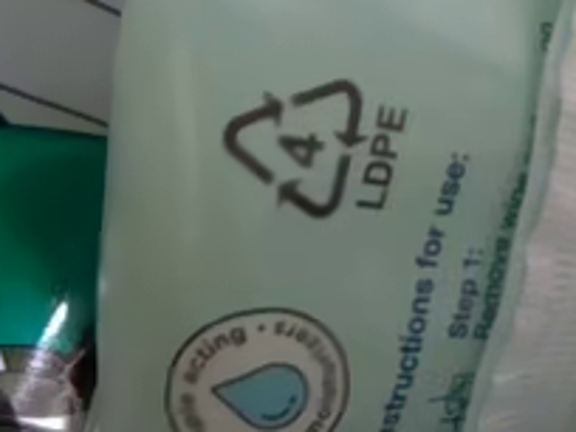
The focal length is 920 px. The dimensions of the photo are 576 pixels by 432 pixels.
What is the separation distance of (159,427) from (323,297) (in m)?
0.016

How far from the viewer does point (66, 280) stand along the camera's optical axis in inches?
3.32

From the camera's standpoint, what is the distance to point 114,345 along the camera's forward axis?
0.232 feet

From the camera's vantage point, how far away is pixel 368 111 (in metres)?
0.066

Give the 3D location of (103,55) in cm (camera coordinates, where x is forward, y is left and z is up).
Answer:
(7.6, 1.5, 1.3)

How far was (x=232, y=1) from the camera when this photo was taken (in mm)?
63

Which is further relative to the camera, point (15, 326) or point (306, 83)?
point (15, 326)

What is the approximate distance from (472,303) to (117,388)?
0.029 meters

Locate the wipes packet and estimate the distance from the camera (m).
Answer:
(376, 258), 0.070 m

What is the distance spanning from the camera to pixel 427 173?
0.068 metres

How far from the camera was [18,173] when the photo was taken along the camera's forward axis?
0.260 feet

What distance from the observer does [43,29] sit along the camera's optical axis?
2.90 inches

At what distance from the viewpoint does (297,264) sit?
0.224 feet

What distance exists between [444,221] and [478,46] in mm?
13

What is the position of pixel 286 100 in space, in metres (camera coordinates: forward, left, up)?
(0.065, 0.000, 0.008)
